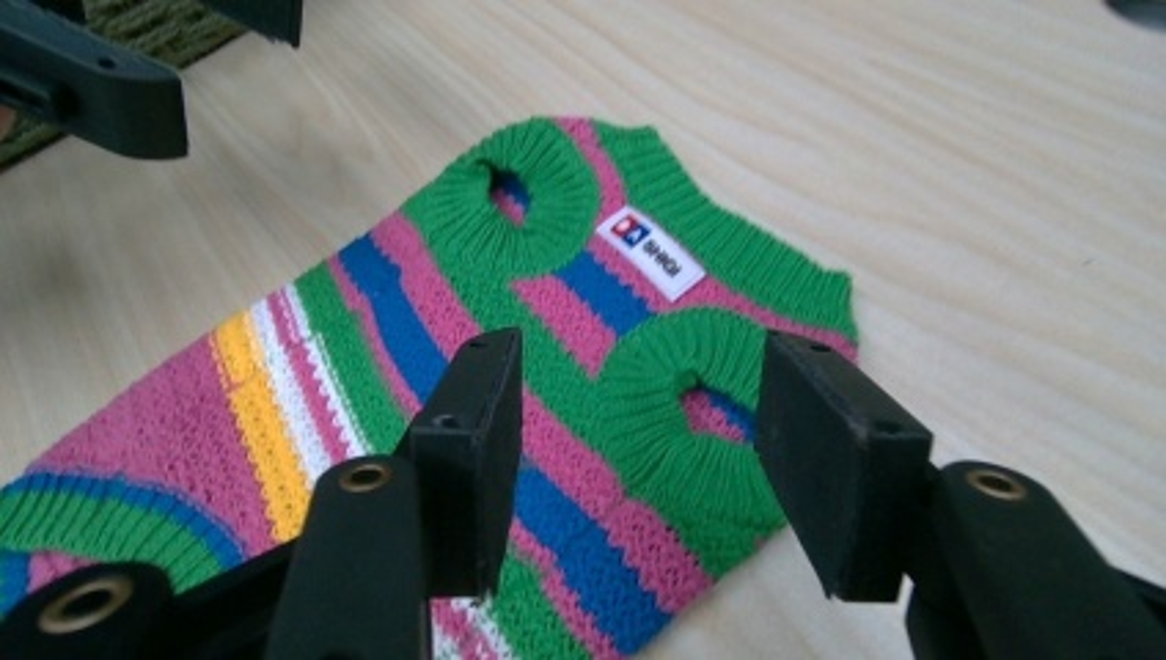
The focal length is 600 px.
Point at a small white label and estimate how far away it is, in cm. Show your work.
Location: (633, 235)
Opposite edges: (636, 265), (667, 234)
Size in pixels = sqrt((667 - 636)**2 + (265 - 234)**2) = 44 px
Real size ~ 1.4 cm
Distance from the camera = focal length * real size / size in pixels = 600 * 1.4 / 44 = 19.1 cm
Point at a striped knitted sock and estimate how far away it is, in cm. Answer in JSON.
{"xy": [565, 240], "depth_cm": 20.0}
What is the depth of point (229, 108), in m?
0.28
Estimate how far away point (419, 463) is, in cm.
7.1
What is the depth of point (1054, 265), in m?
0.17
